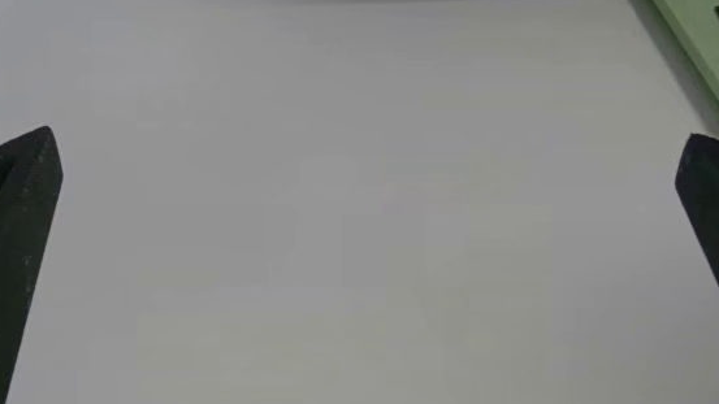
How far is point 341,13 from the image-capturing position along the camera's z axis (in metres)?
0.472

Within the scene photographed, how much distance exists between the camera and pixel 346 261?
337mm

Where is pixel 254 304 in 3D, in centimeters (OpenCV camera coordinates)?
(-4.1, 3.9, 32.1)

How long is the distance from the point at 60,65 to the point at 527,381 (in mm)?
292

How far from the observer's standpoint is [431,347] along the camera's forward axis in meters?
0.307

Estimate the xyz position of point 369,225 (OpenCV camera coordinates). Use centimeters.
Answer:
(0.4, 1.0, 35.2)

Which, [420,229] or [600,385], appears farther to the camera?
[420,229]

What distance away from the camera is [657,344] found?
12.16 inches

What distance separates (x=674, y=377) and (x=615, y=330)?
0.083 ft

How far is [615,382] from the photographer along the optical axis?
0.297 meters

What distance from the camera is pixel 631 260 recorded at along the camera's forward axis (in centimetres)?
33.8

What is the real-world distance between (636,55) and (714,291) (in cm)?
16.0

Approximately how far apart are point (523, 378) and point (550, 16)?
243 mm

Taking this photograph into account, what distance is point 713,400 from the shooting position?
0.959 feet

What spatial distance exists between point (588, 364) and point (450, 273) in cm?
6.2

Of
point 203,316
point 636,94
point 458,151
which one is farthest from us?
point 636,94

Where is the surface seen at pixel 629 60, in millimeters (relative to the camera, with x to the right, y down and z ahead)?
(138, -73, 439)

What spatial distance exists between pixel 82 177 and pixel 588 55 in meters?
0.262

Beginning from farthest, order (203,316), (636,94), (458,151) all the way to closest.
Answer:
1. (636,94)
2. (458,151)
3. (203,316)

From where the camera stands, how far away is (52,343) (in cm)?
30.6

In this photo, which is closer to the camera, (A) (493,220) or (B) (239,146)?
(A) (493,220)

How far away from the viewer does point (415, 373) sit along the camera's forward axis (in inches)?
11.79
